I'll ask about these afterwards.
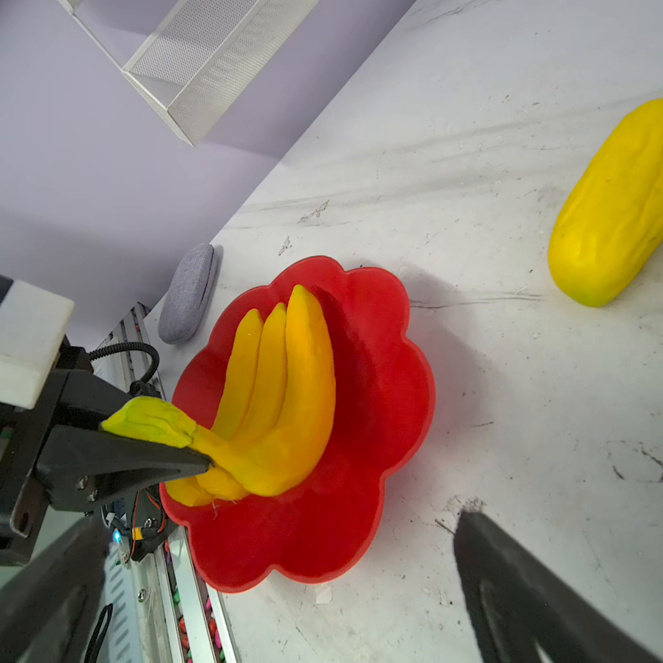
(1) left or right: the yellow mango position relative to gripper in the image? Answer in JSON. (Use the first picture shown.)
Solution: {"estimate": "right"}
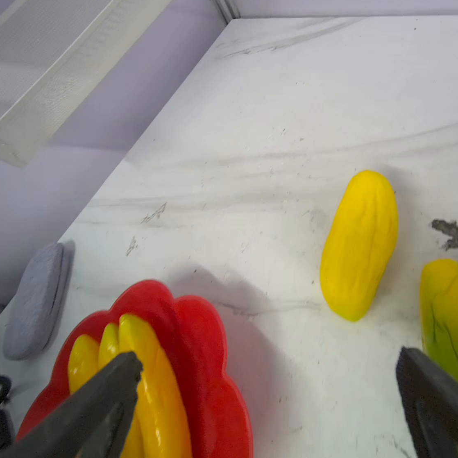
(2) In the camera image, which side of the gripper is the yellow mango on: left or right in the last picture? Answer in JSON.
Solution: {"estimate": "right"}
